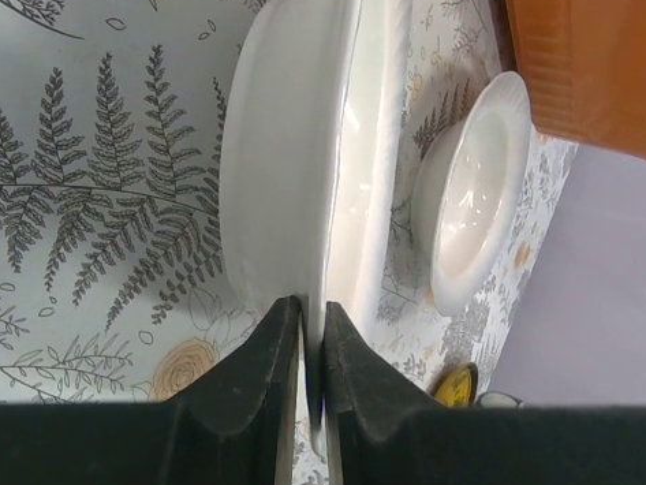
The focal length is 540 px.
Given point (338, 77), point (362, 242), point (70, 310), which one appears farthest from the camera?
point (362, 242)

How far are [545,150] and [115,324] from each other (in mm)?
605

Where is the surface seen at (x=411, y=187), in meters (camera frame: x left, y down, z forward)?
(-0.062, -0.038, 0.376)

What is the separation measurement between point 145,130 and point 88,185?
28mm

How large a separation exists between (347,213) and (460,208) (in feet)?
0.788

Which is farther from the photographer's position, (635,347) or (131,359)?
(635,347)

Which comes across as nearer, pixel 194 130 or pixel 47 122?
pixel 47 122

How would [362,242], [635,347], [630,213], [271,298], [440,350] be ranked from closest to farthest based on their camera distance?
[271,298] < [362,242] < [440,350] < [635,347] < [630,213]

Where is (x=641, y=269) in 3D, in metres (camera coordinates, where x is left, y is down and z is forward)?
(-0.466, 0.040, 0.785)

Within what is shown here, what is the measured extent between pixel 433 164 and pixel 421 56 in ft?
0.225

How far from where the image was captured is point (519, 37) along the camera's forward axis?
0.408 m

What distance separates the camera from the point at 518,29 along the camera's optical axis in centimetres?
40.1

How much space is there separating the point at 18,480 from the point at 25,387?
0.168 metres

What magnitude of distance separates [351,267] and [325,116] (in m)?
0.104

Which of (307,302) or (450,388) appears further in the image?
(450,388)

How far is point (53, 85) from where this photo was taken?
0.509ft

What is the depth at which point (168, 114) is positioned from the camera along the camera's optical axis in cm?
19.1

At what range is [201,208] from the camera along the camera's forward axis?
218mm

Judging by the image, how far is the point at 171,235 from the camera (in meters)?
0.208

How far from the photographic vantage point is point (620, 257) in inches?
31.55

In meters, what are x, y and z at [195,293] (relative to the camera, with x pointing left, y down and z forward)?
(0.054, 0.022, 0.228)

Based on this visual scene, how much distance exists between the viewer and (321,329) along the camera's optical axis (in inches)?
5.09

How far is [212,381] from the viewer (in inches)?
3.43
